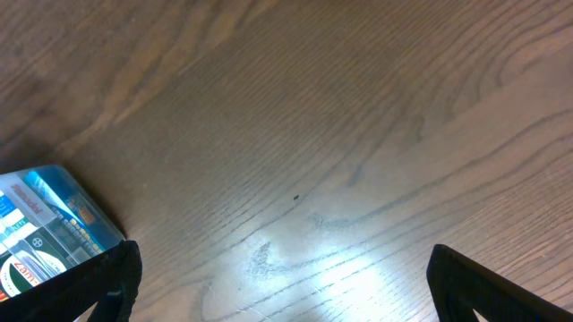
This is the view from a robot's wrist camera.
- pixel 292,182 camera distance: 11.1 in
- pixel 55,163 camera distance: 11.0 in
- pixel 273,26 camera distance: 10.1 in
